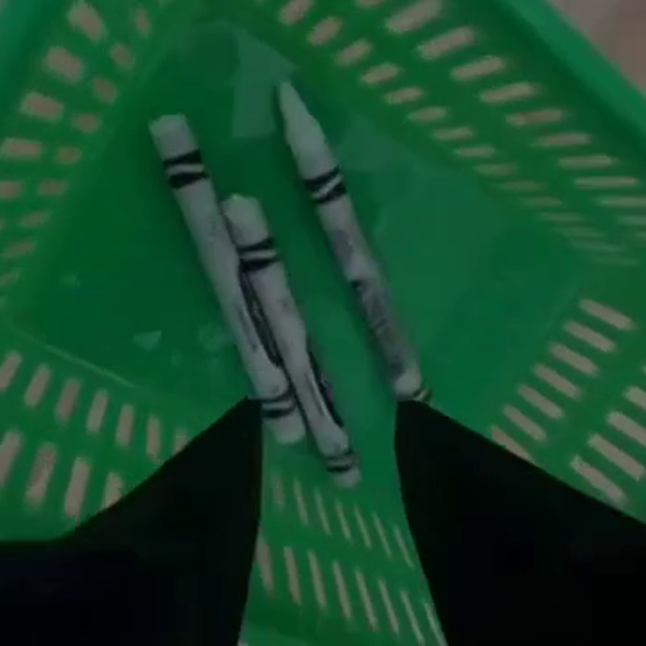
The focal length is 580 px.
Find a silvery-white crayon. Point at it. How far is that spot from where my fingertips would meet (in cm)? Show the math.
Where the fingertips would meet: at (334, 430), depth ~ 11.0 cm
Silvery-white crayon: at (174, 140), depth ~ 12.2 cm
Ahead = object depth - fingertip depth = 12.2 - 11.0 = 1.2 cm
Right of the fingertips ~ -3.2 cm
Down from the fingertips ~ -5.8 cm
Distance = sqrt(ahead**2 + right**2 + down**2) = sqrt(1.2**2 + (-3.2)**2 + (-5.8)**2) = 6.7 cm
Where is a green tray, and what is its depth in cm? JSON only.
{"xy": [625, 320], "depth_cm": 14.0}
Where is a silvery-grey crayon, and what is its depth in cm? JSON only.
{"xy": [262, 266], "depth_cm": 13.3}
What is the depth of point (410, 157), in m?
0.139
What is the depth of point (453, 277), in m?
0.151
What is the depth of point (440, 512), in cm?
8.3
